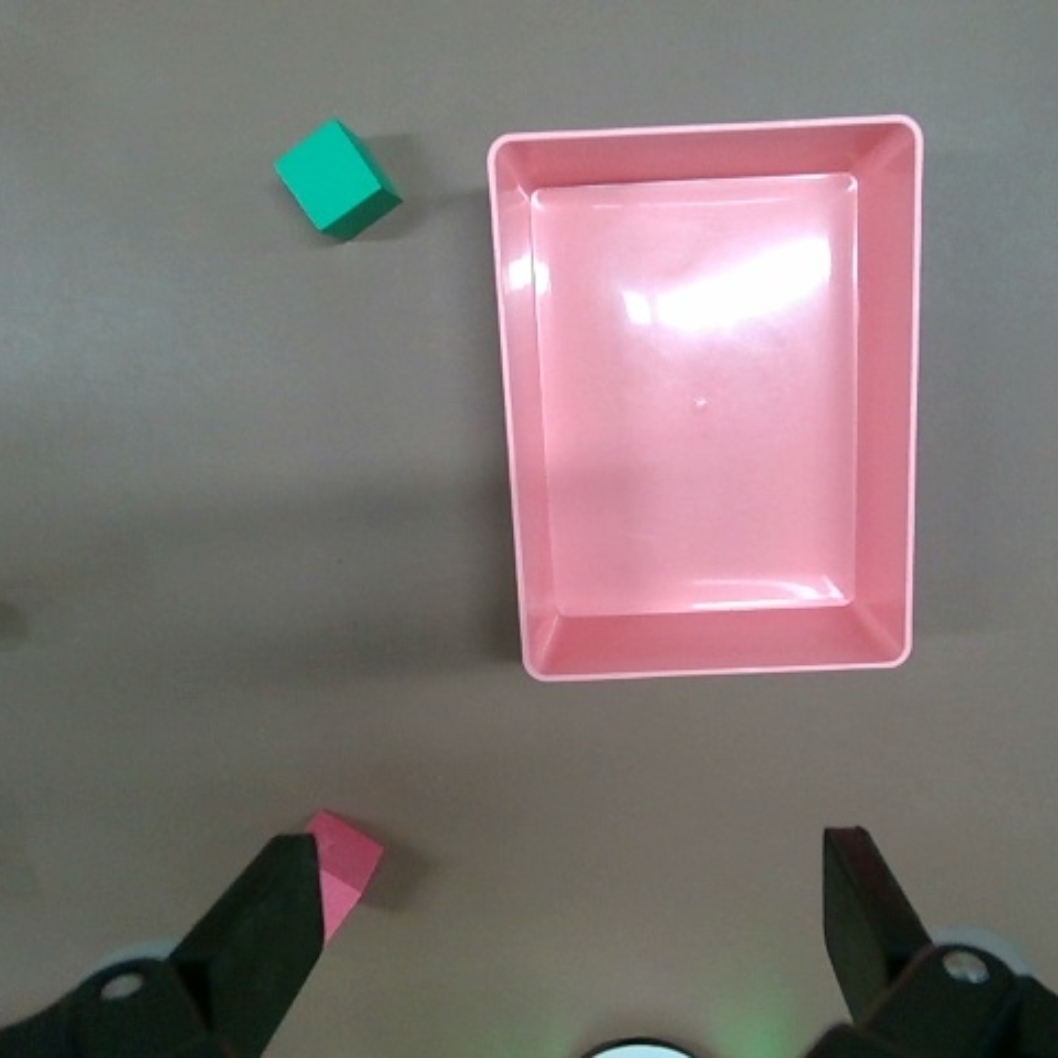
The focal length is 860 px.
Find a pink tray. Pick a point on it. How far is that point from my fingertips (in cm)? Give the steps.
Where the fingertips would meet: at (572, 843), depth ≈ 16.4 cm
Pink tray: at (702, 662), depth ≈ 54.0 cm
Forward = object depth − fingertip depth = 54.0 − 16.4 = 37.6 cm
Right of the fingertips ≈ 5.7 cm
Down from the fingertips ≈ 2.2 cm
Distance = √(forward² + right² + down²) = √(37.6² + 5.7² + 2.2²) = 38.1 cm
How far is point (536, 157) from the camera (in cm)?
50.0
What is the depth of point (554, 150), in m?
0.493
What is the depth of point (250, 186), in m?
0.570
